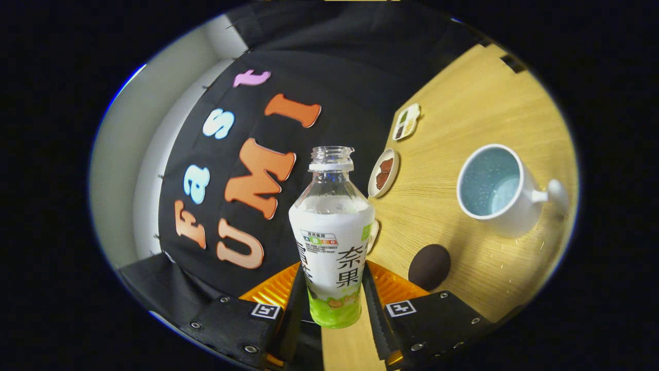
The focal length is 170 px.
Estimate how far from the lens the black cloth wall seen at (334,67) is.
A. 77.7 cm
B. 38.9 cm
A

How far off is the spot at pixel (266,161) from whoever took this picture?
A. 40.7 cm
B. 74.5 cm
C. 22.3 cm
B

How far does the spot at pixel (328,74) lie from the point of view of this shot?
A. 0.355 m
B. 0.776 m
B

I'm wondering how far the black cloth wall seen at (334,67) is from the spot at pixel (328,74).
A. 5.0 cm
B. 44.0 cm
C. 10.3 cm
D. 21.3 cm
C

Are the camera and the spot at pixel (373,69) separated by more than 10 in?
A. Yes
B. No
A

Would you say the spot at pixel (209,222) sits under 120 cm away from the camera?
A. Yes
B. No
A

